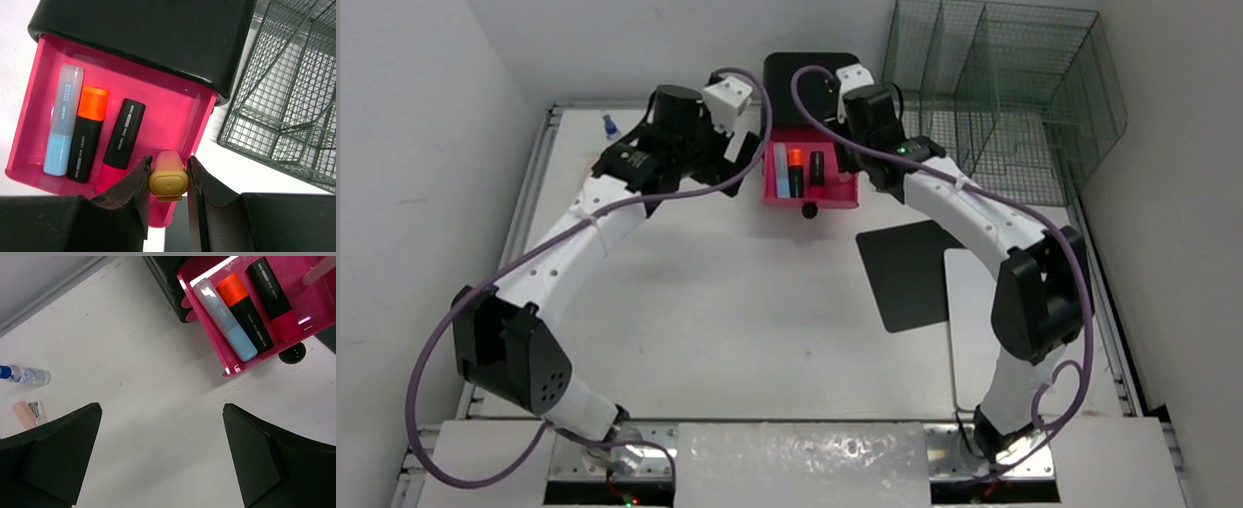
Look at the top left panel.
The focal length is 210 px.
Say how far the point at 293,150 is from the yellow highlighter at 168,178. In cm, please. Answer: Straight line: 33.0 cm.
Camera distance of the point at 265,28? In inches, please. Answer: Roughly 15.1 in from the viewpoint.
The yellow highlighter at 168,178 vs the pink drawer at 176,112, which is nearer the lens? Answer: The closer one is the yellow highlighter.
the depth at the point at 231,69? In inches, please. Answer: Roughly 7.2 in.
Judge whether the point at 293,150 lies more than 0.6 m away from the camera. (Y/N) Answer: N.
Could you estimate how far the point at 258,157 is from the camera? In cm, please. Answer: It's roughly 34.9 cm from the lens.
